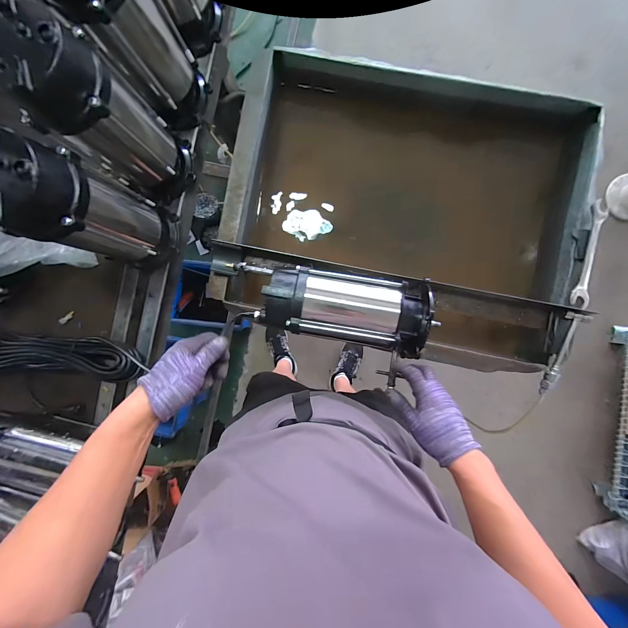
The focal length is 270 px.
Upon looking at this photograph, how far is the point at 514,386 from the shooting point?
121.7 cm

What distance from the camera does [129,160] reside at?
493 millimetres

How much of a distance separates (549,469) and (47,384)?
1991 mm

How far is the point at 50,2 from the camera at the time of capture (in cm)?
37.2

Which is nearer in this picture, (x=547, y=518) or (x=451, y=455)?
(x=451, y=455)

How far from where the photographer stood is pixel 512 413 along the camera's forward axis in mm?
1254

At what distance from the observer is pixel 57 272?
1.968ft

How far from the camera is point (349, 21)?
1.415 metres

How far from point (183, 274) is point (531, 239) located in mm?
1379

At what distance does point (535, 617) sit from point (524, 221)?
84.7cm

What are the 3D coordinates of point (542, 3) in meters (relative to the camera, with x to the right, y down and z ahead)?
(1.190, -1.615, 1.424)

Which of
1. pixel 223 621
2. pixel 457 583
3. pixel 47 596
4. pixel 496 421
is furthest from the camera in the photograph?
pixel 496 421

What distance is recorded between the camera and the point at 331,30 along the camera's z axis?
1.437m

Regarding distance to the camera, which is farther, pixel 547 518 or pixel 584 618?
pixel 547 518

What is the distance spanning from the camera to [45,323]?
1.988ft

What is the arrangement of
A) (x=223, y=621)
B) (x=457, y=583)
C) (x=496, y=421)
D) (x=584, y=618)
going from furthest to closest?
(x=496, y=421), (x=584, y=618), (x=457, y=583), (x=223, y=621)

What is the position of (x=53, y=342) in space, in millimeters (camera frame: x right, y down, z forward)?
(-553, 60, 582)

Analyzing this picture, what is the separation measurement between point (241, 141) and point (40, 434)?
0.713 m

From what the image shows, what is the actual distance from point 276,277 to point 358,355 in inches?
37.82

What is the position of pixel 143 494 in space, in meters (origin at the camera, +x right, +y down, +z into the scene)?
(-0.783, 0.834, 1.262)

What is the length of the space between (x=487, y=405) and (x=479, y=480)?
1.162 m

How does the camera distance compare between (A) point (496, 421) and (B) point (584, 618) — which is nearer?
(B) point (584, 618)

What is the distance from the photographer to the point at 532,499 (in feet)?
4.705
